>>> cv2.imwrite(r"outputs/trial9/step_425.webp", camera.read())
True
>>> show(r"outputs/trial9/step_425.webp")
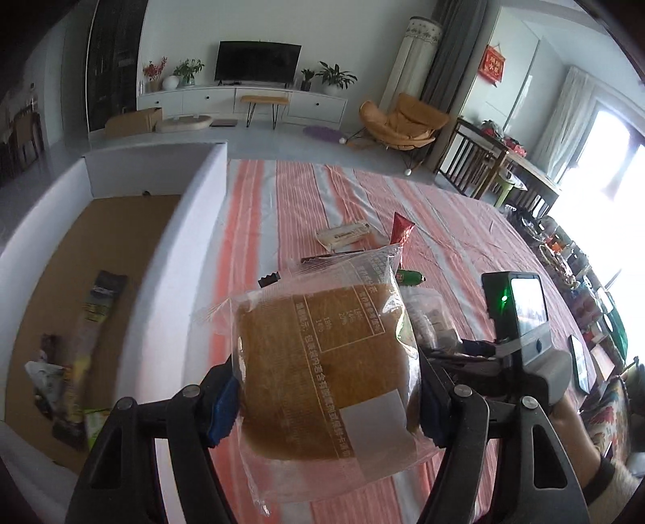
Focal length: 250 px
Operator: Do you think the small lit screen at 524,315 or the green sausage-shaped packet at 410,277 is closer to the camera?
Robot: small lit screen
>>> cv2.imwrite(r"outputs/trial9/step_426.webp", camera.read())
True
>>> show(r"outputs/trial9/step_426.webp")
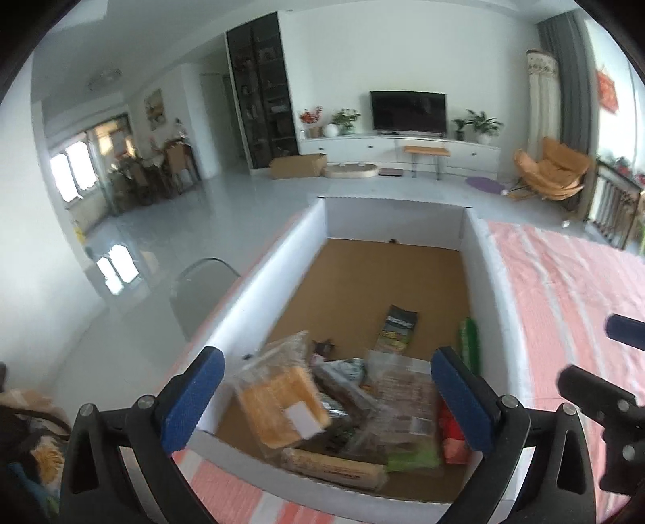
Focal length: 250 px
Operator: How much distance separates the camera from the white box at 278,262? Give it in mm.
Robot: 352
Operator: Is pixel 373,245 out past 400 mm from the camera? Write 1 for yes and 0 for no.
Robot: 1
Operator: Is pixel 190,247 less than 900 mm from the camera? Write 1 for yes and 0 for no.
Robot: 0
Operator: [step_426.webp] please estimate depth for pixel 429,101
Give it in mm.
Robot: 2053
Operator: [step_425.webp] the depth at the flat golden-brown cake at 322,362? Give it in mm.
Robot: 85
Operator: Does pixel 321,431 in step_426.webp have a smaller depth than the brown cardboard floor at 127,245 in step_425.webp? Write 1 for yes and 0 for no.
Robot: 1
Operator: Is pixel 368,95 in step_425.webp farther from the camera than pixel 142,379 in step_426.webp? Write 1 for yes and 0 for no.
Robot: 1
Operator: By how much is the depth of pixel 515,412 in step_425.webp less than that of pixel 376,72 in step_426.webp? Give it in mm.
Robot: 2000
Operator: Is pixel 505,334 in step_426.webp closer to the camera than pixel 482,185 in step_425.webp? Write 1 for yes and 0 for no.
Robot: 1
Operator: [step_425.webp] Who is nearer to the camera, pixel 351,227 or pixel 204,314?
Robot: pixel 204,314
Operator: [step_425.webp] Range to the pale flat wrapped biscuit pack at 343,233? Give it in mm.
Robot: 382
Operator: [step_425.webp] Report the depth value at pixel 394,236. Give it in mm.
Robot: 399
